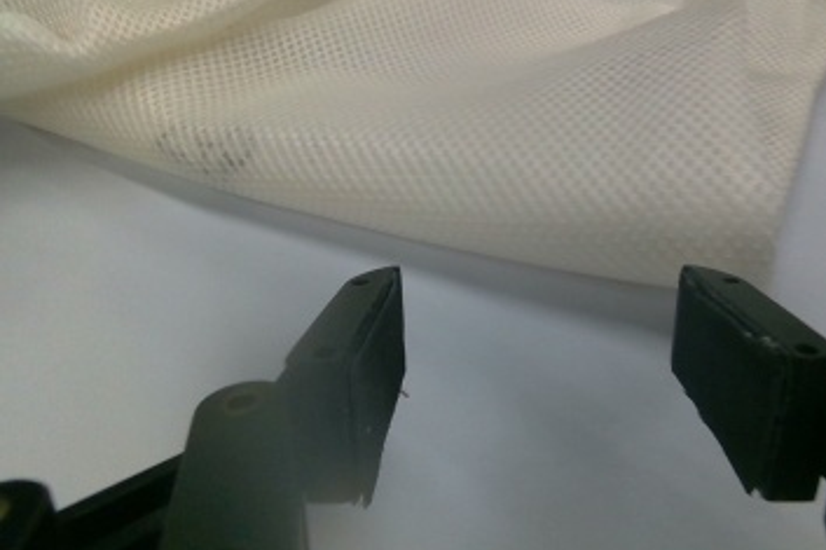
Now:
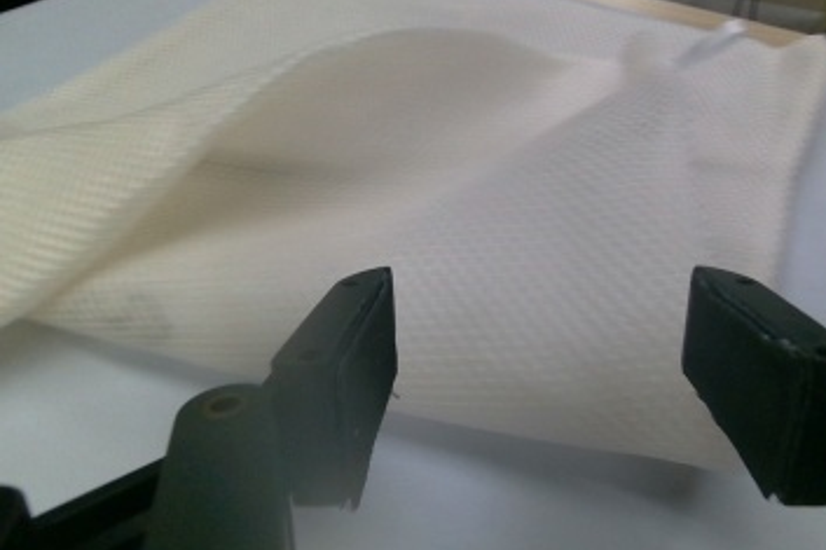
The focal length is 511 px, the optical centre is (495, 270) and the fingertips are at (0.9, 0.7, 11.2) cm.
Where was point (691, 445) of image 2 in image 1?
[720, 256]
